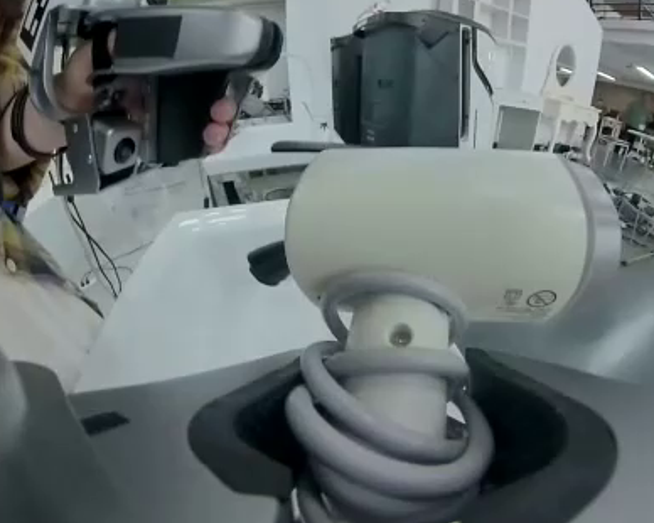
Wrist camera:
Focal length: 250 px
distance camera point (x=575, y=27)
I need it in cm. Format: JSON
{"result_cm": 126.2}

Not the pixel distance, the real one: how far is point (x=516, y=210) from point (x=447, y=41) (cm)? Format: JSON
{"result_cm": 124.2}

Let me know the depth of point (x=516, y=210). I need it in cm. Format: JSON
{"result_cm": 6.4}

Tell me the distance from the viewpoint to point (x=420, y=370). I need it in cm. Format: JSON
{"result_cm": 7.3}

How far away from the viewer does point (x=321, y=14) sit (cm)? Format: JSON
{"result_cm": 100.9}

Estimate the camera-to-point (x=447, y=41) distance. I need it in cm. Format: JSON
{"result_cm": 76.6}

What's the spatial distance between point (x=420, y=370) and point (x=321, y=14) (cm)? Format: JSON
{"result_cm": 161.9}

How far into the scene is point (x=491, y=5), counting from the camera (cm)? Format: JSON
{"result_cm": 125.8}

